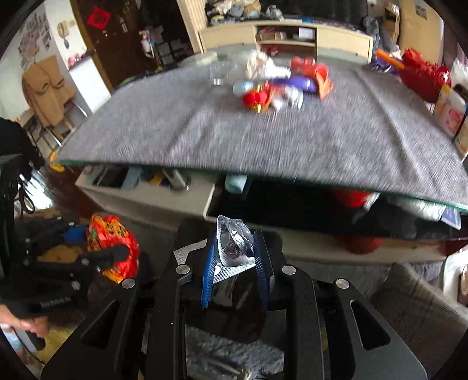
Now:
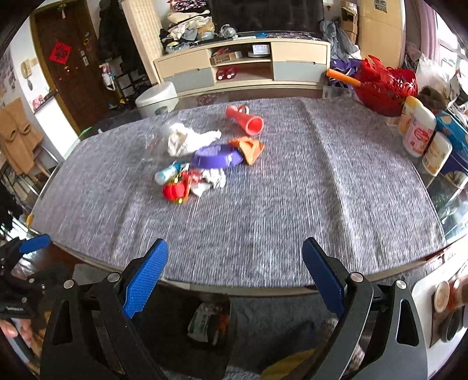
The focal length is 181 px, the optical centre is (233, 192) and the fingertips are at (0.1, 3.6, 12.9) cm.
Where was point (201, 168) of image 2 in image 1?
[283, 83]
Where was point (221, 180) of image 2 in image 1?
[299, 101]
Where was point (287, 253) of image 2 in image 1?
[368, 159]
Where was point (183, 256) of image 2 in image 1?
[265, 151]
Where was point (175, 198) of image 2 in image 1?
[257, 104]
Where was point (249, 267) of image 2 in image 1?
[337, 164]
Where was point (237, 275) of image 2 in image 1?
[327, 169]
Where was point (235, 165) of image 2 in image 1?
[311, 91]
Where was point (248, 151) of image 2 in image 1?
[321, 84]
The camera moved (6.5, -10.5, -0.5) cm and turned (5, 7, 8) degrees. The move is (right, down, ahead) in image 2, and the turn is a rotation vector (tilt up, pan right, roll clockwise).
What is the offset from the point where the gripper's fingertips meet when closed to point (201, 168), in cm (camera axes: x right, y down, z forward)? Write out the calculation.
In image 1: (283, 83)
Lens distortion: too large to triangulate
Depth by eye: about 24.1 cm
Right of the camera: about -4.4 cm
Down from the camera: about -3.3 cm
From the fingertips = (right, down, depth) - fingertips = (-4.4, -3.3, 24.1) - (0.1, 3.6, 12.9) = (-4.5, -6.9, 11.2) cm
If I closed now, would that point be between the fingertips? no
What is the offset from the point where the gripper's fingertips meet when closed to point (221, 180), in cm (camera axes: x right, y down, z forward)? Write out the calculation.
In image 1: (299, 101)
Lens distortion: too large to triangulate
Depth by eye: about 24.7 cm
Right of the camera = (x - centre x) * depth / focal length = (221 - 233) * 24.7 / 181 = -1.6 cm
Down from the camera = (y - centre y) * depth / focal length = (180 - 192) * 24.7 / 181 = -1.6 cm
From the fingertips = (right, down, depth) - fingertips = (-1.6, -1.6, 24.7) - (0.1, 3.6, 12.9) = (-1.7, -5.2, 11.8) cm
If I closed now, would that point be between the fingertips? no
